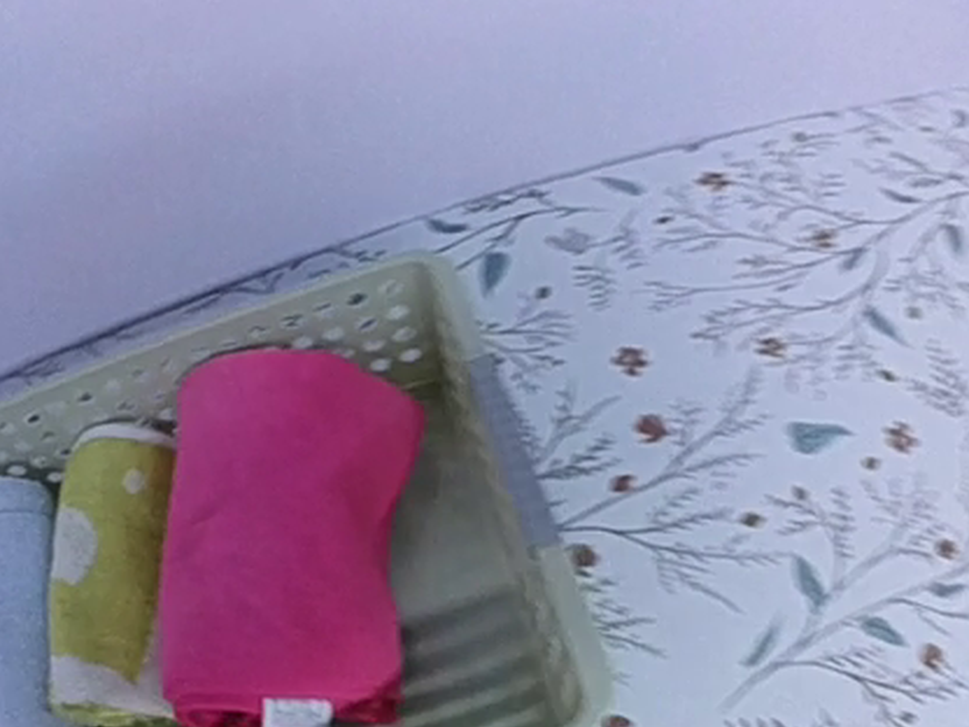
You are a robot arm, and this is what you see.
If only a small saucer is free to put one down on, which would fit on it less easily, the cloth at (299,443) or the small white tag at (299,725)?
The cloth.
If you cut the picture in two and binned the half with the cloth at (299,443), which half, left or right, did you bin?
Left.
